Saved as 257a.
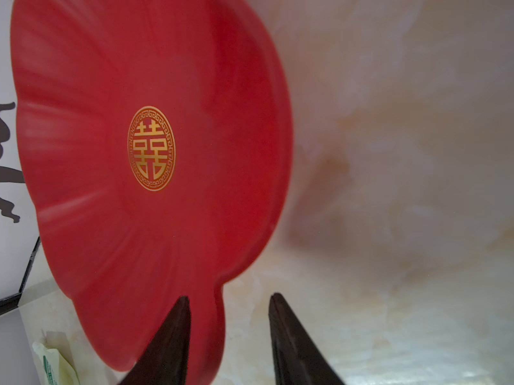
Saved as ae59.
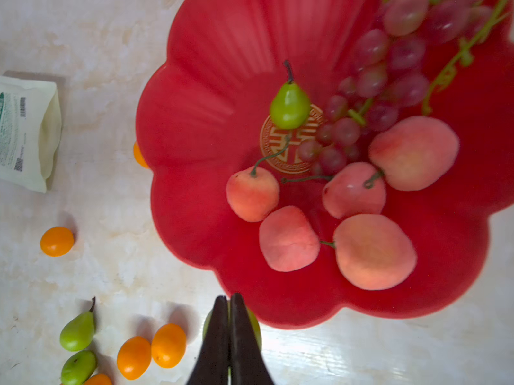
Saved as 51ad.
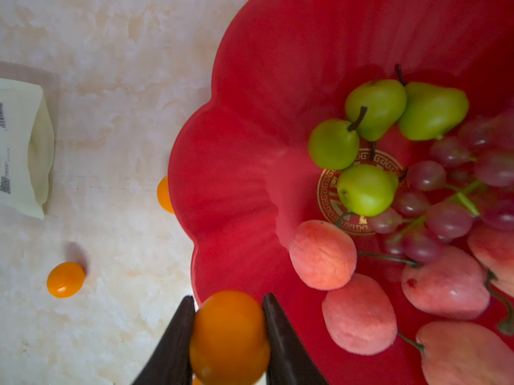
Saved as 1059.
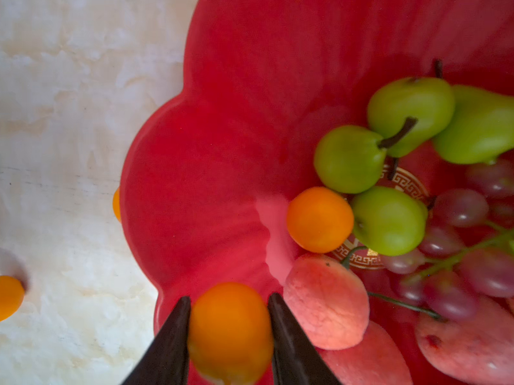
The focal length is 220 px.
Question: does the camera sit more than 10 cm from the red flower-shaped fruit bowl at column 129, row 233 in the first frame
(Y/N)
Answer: Y

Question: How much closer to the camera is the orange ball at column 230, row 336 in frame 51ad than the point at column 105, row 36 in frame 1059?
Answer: 5 cm

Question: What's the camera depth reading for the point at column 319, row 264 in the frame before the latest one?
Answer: approx. 14 cm

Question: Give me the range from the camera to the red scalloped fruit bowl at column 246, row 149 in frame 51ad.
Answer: approx. 16 cm

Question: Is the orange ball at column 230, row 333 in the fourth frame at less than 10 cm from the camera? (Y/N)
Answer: Y

